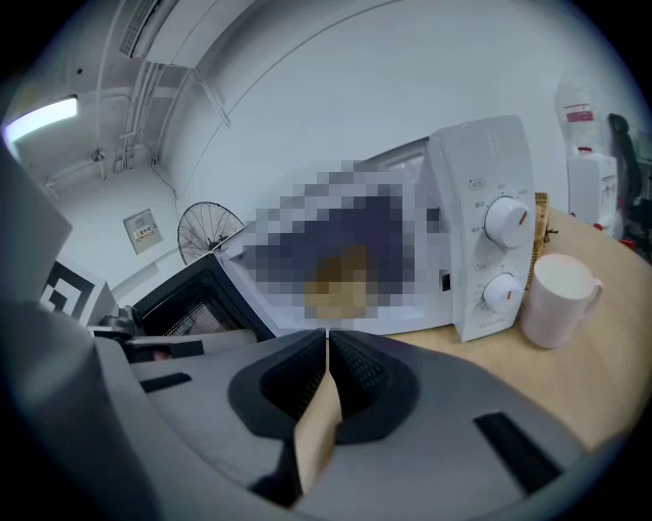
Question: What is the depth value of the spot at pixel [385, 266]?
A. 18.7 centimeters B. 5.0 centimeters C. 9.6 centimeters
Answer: A.

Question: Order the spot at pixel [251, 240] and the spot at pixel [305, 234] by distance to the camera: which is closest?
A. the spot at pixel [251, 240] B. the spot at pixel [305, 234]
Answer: B.

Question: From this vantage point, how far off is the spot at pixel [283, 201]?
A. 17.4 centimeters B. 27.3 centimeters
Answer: A.

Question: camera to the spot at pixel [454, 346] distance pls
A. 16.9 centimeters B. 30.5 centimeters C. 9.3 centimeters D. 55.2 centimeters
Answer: A.

